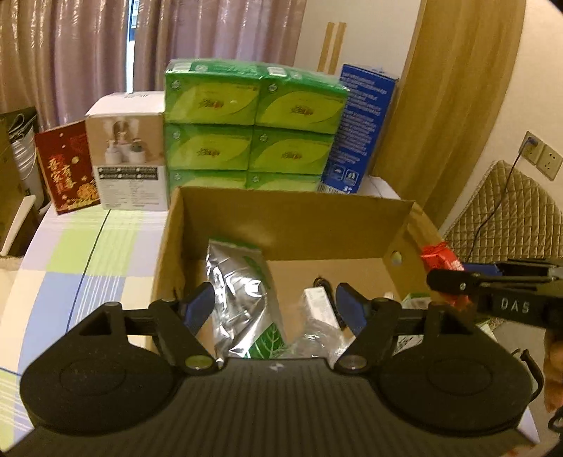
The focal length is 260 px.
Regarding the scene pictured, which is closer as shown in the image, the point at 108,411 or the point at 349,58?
the point at 108,411

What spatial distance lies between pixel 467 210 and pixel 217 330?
901 mm

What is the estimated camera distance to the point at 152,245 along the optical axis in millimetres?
372

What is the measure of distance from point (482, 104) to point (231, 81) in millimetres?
791

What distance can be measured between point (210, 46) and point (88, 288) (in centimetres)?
116.5

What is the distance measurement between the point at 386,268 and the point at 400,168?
15.05 inches

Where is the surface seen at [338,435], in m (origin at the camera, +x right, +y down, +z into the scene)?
(0.012, 0.041, 0.037)

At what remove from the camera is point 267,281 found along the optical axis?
28.6 cm

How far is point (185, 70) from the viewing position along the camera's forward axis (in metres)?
0.288

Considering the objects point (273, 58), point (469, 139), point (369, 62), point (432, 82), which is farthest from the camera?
point (273, 58)

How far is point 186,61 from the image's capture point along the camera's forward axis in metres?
0.305

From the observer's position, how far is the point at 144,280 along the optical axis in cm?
32.4

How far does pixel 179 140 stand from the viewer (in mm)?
356

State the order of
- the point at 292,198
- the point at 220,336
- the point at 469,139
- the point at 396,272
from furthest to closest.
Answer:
the point at 469,139
the point at 396,272
the point at 292,198
the point at 220,336

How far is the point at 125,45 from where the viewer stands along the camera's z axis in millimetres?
845

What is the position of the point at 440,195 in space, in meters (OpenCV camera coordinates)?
(0.600, -0.100, 0.822)

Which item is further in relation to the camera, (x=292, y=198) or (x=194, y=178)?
(x=194, y=178)

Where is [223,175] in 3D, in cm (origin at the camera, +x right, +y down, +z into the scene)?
(-8.6, -7.7, 41.7)

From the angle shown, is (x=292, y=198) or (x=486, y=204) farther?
(x=486, y=204)

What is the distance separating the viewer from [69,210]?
0.372 m

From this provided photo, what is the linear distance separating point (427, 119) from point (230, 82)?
1.789 ft

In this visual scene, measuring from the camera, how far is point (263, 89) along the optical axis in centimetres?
32.7

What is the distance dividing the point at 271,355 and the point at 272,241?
16.7cm
